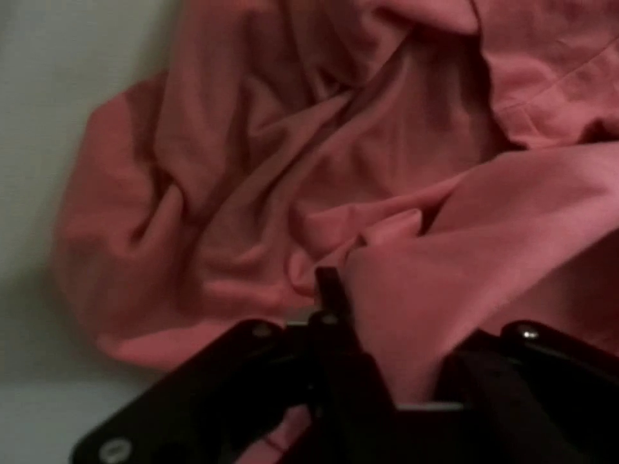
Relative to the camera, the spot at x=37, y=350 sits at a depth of 16.5 centimetres.
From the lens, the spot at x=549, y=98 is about 17.0 centimetres away.
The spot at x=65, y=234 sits 15.0 centimetres from the camera.
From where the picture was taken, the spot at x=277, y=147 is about 16.4 centimetres away.
